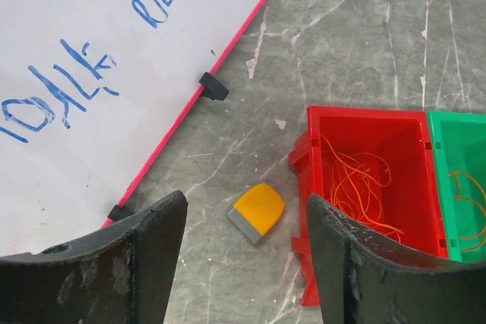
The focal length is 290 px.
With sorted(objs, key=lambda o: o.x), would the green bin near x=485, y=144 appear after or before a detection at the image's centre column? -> after
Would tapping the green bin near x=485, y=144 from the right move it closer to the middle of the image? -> yes
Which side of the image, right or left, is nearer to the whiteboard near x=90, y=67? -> left
